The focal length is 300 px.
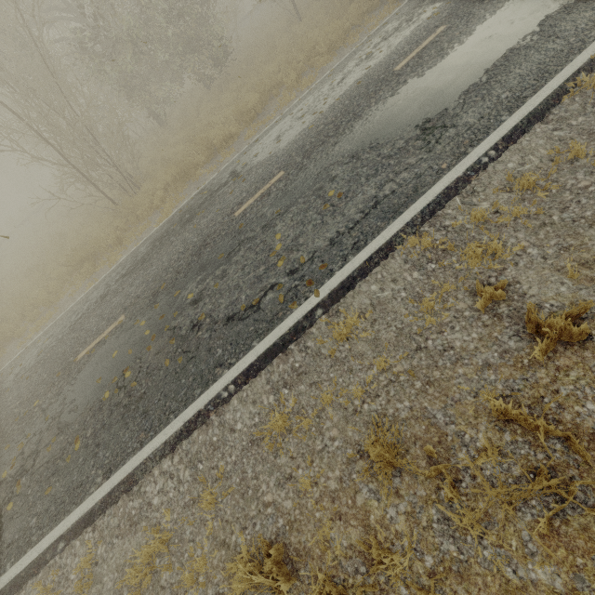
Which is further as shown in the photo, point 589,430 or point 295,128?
point 295,128

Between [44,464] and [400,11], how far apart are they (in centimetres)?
1468

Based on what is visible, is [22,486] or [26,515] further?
[22,486]

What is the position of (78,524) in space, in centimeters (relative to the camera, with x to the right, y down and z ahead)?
(-314, 326, 427)

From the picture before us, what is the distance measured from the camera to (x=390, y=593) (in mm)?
2355

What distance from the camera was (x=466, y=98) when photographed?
16.5 ft

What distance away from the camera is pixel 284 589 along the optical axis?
271 centimetres

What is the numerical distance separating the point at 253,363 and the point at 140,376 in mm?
2454

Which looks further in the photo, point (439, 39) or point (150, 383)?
point (439, 39)

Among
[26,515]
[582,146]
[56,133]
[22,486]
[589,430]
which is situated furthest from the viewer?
[56,133]

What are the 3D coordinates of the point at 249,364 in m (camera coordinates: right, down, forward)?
(-0.69, 0.97, 4.27)

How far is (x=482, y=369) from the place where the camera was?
289 cm

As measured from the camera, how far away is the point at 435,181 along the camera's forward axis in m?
4.38

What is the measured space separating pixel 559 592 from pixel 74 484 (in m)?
5.97

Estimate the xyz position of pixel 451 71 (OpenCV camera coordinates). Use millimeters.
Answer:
(2931, -4313, 5668)

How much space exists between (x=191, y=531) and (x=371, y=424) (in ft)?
8.16

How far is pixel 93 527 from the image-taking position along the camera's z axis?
420 centimetres

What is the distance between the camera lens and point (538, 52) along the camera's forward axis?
4.76m

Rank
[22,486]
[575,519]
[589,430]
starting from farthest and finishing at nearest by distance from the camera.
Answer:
[22,486] > [589,430] > [575,519]

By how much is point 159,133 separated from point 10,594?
21.7m

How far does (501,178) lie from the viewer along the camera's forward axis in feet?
13.1

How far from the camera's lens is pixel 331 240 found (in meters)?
4.79

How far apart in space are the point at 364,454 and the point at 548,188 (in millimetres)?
3781
